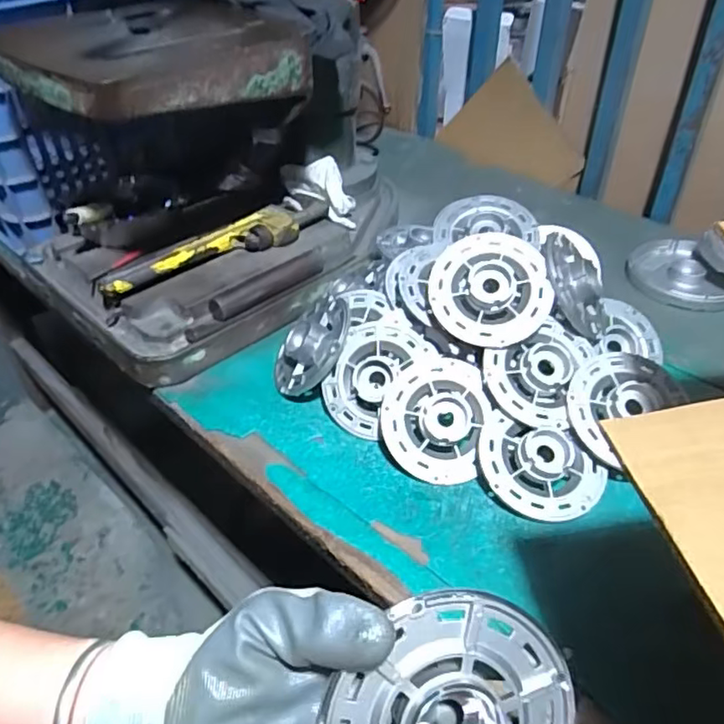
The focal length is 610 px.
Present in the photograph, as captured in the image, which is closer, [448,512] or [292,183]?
[448,512]

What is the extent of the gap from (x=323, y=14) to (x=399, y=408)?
445 millimetres

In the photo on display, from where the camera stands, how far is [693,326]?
0.77 metres

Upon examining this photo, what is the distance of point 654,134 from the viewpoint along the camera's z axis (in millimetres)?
915

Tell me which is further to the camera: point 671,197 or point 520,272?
point 671,197

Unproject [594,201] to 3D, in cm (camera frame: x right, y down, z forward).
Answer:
(36.9, -25.4, 97.3)

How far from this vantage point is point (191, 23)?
0.66 meters

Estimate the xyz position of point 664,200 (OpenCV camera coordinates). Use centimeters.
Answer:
(45.0, -23.9, 91.1)

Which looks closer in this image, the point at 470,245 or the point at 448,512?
the point at 448,512

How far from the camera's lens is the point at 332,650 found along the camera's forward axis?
0.24 m

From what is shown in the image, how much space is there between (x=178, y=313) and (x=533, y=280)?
14.42 inches

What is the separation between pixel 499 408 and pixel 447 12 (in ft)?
2.68

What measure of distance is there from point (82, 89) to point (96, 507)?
1.12 metres

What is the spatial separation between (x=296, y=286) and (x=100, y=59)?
0.960 feet

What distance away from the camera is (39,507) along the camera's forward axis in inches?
55.27

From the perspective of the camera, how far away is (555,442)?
20.97 inches

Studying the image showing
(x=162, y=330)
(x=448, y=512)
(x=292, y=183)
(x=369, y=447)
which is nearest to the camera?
(x=448, y=512)

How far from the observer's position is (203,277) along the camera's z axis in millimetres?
686

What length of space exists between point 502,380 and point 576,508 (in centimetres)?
12.4

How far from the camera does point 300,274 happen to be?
711 mm

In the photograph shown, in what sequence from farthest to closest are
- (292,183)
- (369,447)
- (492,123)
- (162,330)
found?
(492,123) → (292,183) → (162,330) → (369,447)

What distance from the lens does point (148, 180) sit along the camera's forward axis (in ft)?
2.69

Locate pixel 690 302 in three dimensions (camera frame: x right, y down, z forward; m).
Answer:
(0.400, -0.072, 0.748)
